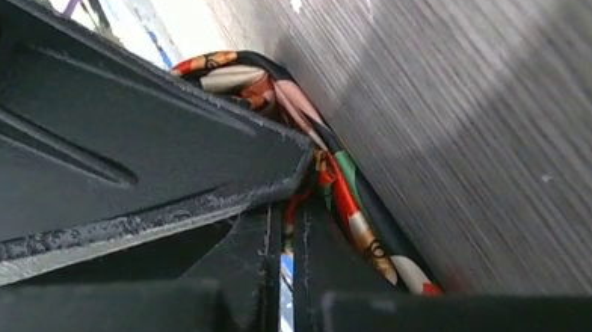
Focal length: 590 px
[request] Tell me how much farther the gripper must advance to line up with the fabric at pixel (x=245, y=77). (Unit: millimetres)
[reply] ~16 millimetres
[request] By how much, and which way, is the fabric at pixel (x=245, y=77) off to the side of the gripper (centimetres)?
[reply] left by 1.1 centimetres
